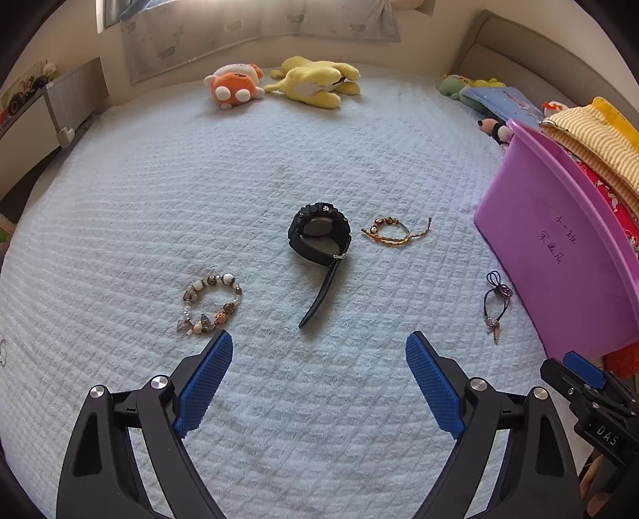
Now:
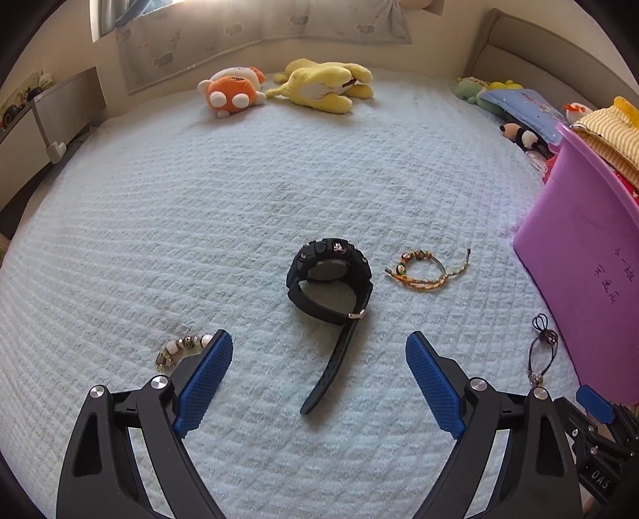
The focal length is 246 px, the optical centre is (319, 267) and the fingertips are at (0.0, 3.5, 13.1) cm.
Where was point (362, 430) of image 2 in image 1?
[346, 342]
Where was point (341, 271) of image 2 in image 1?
[328, 228]
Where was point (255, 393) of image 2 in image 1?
[265, 314]
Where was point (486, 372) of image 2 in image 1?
[444, 310]
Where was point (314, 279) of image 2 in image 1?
[309, 235]
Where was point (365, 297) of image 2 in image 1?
[345, 245]
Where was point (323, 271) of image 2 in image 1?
[315, 227]
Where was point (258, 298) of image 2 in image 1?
[266, 248]
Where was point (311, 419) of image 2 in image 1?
[307, 332]
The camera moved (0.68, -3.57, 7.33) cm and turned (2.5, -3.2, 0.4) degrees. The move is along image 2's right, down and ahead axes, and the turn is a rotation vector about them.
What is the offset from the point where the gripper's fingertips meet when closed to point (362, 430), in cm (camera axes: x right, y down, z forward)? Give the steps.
In image 1: (346, 342)
Lens distortion: too large to triangulate
Depth by eye ≈ 14.5 cm
Right of the camera ≈ 3.1 cm
Down from the camera ≈ 11.6 cm
Offset = (right, down, depth) - fingertips = (3.1, 11.6, 14.5) - (0.0, 3.5, 13.1) = (3.1, 8.1, 1.4) cm
Would closing now pinch that exact spot? no
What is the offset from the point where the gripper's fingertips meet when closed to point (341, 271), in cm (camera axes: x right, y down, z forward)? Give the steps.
In image 1: (328, 228)
Lens distortion: small
Without the rotation = (328, 228) rotated by (-2.5, 3.2, -0.4) degrees = (341, 239)
Shift in y = 239 - 271 = -32 px
Pixels from centre = 239 - 267 = -28 px
Depth = (focal length * move down - pixels from centre * move ahead) / shift = (246 * (-3.57) - (-28) * 7.33) / (-32) = (-878.22 - (-205.24)) / (-32) = -672.98 / (-32) = 21.0 cm
Right of the camera = (x - centre x) * depth / focal length = (341 - 319) * 21.0 / 246 = 1.9 cm
Down from the camera = (y - centre y) * depth / focal length = (271 - 267) * 21.0 / 246 = 0.3 cm
Offset = (right, down, depth) - fingertips = (1.9, 0.3, 21.0) - (0.0, 3.5, 13.1) = (1.9, -3.2, 7.9) cm
Would closing now pinch that exact spot? no
